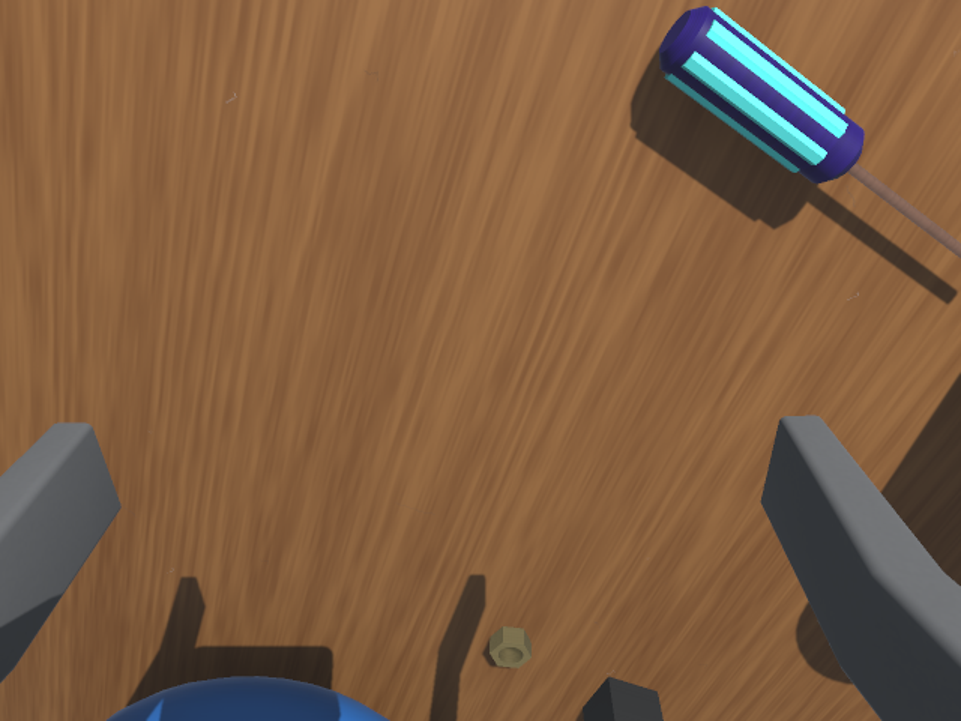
To get the tool pointing straight at the screwdriver, which way do I go and by how much?
[A] left 8.0cm; down 3.4cm
[B] right 8.0cm; up 3.4cm
[C] right 8.0cm; down 3.4cm
[D] left 8.0cm; up 3.4cm
Answer:
[B]
To get the tool pointing straight at the nut, which way do I go and by how much?
[A] right 1.9cm; down 19.2cm
[B] right 1.9cm; up 19.2cm
Answer:
[A]
hmm, point [692, 232]... left of my hand or right?
[A] right
[B] left
Answer:
[A]
